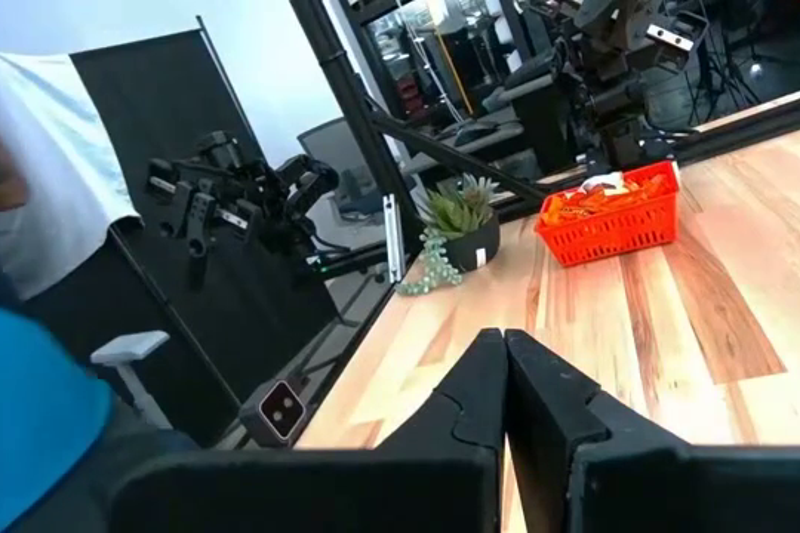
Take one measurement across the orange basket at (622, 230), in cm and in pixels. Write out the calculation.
Physical span ≈ 14.1 cm
Edges: (539, 232), (674, 200)
Apparent span = √((674 - 539)² + (232 - 200)²) = 139 px
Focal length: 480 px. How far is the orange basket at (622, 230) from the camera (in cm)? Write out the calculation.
Distance from the camera = focal length × physical span / apparent span = 480 × 14.1 / 139 = 48.7 cm
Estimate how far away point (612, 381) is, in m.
0.35
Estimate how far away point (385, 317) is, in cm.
63.3
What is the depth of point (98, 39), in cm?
204.3
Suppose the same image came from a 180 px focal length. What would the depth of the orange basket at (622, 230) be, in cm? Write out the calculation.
Distance from the camera = focal length × physical span / apparent span = 180 × 14.1 / 139 = 18.3 cm
